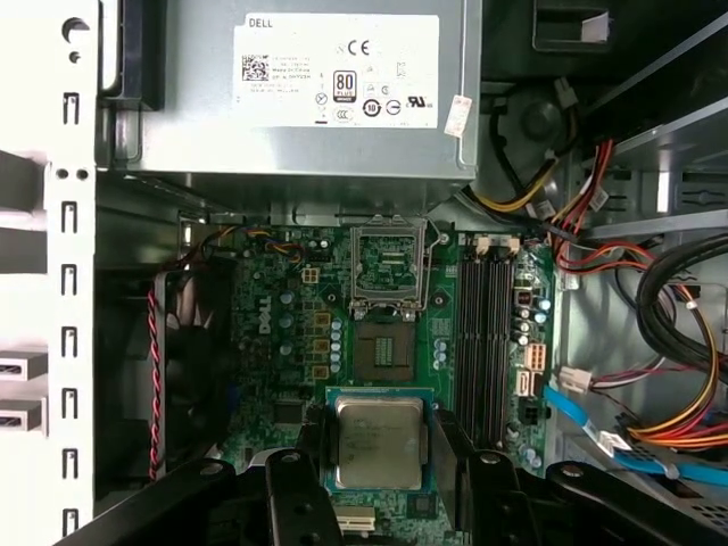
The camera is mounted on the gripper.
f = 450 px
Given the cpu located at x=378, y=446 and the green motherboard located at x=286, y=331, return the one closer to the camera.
cpu
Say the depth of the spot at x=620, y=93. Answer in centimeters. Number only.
26.8
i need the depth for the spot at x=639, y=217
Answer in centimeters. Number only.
32.0
